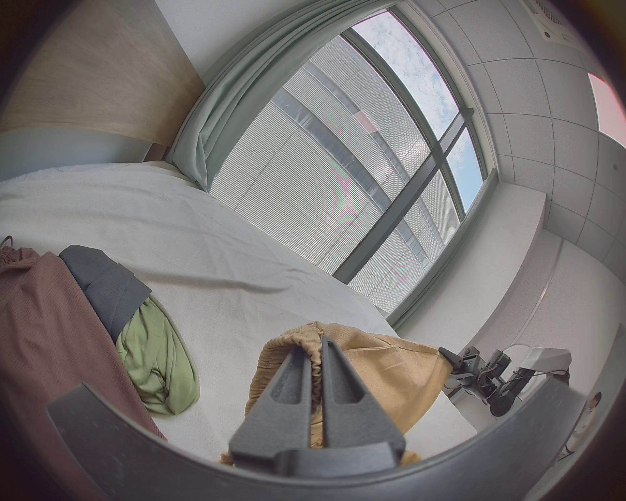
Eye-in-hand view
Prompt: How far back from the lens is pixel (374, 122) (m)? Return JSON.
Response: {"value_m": 1.07}

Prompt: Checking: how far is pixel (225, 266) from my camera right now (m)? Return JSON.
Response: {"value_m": 0.44}

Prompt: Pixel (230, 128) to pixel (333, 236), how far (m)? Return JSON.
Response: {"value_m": 1.04}

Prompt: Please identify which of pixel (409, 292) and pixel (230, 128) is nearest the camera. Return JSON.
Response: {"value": "pixel (230, 128)"}

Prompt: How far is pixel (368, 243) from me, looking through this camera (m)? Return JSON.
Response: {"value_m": 1.45}

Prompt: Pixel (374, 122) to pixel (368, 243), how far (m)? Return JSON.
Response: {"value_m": 1.00}

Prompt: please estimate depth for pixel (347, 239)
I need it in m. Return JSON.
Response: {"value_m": 1.44}

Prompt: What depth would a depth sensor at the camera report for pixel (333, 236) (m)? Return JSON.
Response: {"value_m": 1.37}

